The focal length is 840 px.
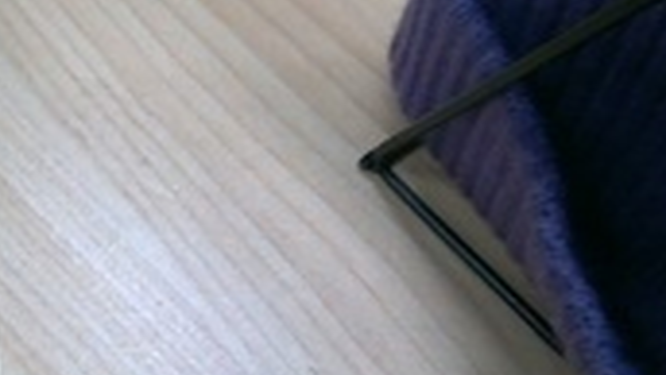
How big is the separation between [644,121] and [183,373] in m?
0.106

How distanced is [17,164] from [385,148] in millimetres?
92

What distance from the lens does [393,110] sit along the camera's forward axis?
0.746 ft

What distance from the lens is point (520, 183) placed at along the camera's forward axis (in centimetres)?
16.3

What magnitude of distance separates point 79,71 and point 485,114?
4.49 inches

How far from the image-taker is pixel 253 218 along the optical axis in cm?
20.4

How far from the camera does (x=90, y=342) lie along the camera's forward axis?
0.596 ft

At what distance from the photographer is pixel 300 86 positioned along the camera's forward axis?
23.0 centimetres

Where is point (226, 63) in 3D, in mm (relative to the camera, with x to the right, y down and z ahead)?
(-29, -33, 232)

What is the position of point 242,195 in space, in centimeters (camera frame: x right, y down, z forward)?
(-2.3, 0.2, 20.8)

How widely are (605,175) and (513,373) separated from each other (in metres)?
0.047

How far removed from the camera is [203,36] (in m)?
0.237

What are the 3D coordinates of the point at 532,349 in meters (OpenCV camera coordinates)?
(0.045, 0.037, 0.190)

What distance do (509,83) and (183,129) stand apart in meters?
0.091

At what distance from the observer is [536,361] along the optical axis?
18.9 cm

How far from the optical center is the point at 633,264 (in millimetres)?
182

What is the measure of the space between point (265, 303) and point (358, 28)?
0.299 ft

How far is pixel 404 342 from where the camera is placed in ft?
0.618
